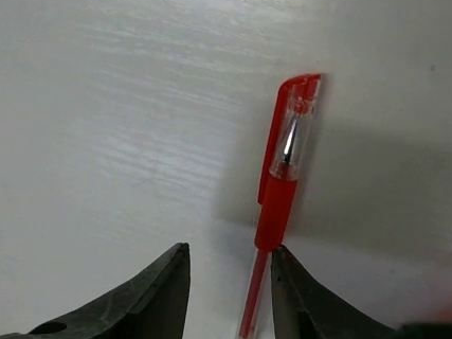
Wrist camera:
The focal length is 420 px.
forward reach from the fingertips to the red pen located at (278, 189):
19 mm
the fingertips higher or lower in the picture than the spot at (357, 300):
higher
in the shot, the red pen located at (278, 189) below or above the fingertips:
above
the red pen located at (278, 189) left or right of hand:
right
